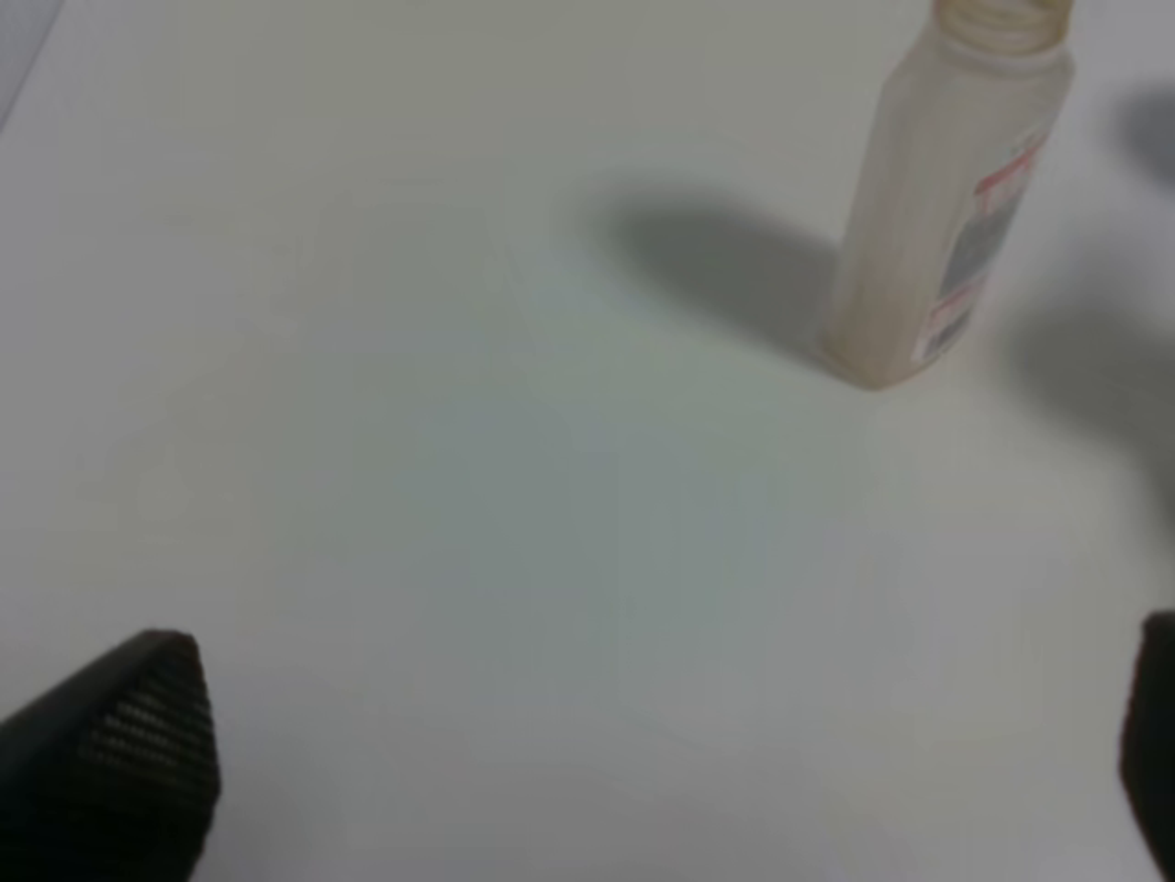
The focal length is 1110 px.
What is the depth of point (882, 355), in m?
0.403
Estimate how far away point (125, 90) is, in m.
0.523
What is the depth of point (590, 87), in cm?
53.3
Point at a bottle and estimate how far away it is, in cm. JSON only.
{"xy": [968, 109], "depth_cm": 32.0}
